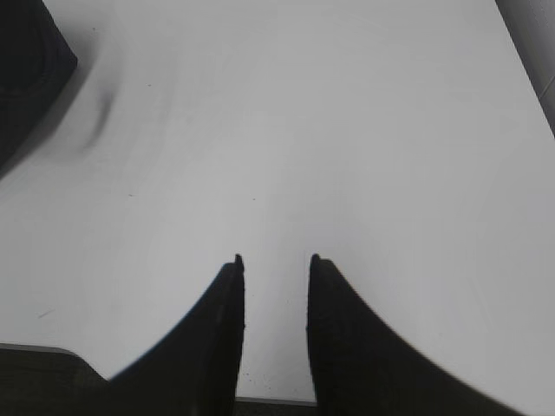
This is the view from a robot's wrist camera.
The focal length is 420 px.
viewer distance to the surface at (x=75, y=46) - 21.0in.
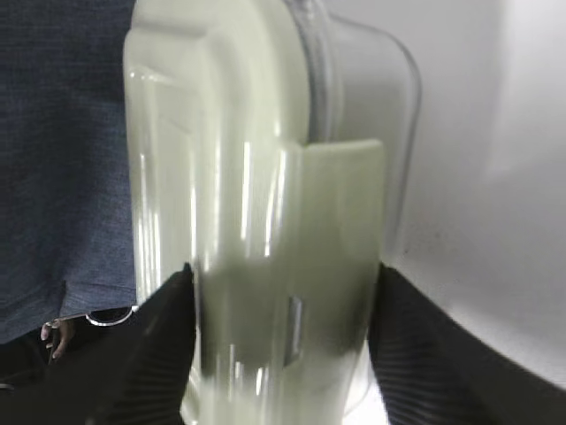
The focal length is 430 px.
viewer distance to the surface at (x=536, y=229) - 3.9in.
